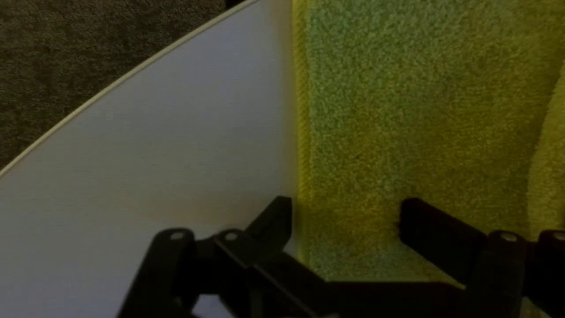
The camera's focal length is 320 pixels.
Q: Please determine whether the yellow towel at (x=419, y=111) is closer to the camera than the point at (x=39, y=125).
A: yes
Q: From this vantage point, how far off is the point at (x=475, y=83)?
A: 15.3cm
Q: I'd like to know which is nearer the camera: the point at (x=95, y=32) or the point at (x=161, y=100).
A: the point at (x=161, y=100)
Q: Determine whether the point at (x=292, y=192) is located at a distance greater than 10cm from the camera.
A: yes
